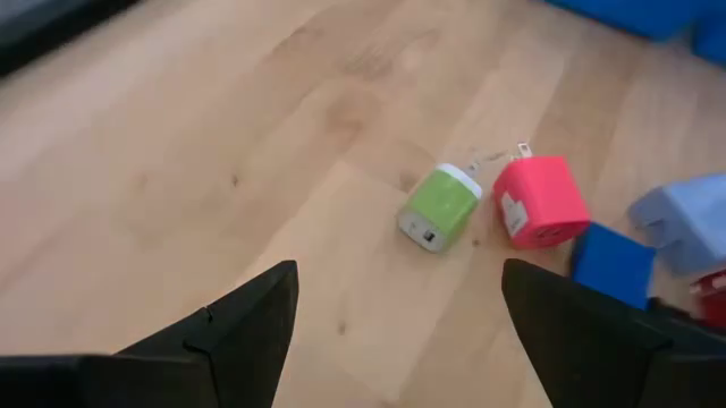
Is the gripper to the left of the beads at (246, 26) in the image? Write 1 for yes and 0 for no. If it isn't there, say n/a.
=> n/a
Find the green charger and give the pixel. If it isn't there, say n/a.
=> (440, 209)
